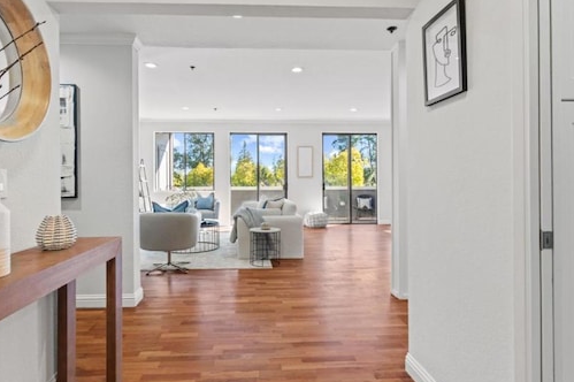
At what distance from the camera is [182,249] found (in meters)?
4.42

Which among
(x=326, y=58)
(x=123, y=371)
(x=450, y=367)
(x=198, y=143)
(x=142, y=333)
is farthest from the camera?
(x=198, y=143)

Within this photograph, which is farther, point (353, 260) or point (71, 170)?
point (353, 260)

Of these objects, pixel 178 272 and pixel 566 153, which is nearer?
pixel 566 153

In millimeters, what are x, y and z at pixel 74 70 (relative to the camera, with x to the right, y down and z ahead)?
(-1949, -1099, 3155)

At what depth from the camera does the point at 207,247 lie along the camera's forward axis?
604cm

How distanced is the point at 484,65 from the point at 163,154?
843 centimetres

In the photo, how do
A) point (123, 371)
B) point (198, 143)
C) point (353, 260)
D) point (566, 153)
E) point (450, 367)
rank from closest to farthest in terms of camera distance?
point (566, 153) → point (450, 367) → point (123, 371) → point (353, 260) → point (198, 143)

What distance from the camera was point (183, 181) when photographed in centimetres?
901

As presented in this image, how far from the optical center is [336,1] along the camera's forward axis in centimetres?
199

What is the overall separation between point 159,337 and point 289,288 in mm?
1595

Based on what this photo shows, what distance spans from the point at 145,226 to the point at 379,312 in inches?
111

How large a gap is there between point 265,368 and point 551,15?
86.1 inches

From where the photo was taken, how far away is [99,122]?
3195 mm

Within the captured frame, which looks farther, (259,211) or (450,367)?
(259,211)

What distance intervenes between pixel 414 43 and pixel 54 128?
2.06 meters

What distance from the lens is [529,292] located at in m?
1.31

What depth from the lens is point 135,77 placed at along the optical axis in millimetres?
3292

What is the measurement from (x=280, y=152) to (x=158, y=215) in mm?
5390

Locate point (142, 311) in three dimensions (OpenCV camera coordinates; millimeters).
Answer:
(-1291, 1065, 3150)

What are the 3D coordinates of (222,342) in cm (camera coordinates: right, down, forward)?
(-47, 108, 258)

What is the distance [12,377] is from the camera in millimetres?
1552

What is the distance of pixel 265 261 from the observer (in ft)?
16.6
